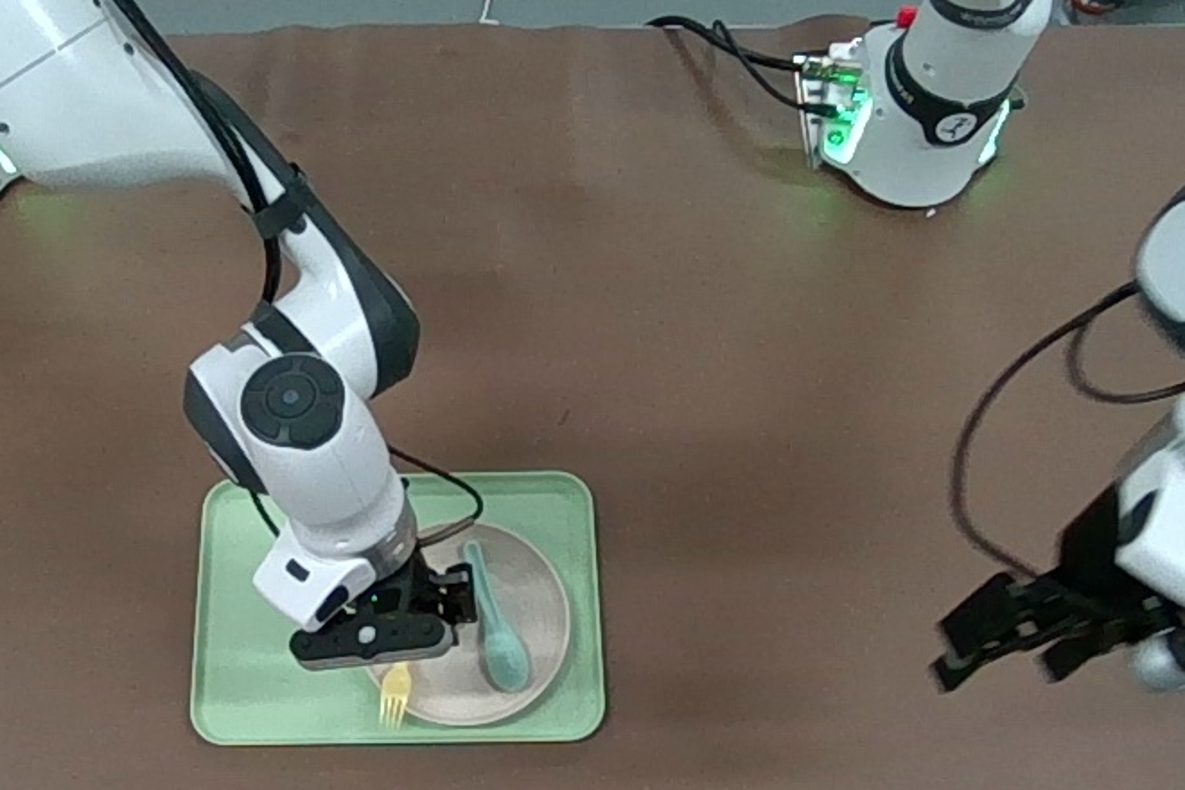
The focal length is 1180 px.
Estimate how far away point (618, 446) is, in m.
1.194
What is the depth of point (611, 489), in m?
1.175
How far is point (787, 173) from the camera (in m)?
1.311
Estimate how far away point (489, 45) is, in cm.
136.5
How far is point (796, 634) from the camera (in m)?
1.116
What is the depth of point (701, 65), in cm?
136.4
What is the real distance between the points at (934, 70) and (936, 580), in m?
0.490
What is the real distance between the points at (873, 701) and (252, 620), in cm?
58.5
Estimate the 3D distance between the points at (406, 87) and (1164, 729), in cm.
101.7
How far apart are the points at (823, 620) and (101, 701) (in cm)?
68.5
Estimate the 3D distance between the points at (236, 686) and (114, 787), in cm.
14.2
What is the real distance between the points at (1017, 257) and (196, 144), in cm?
93.3
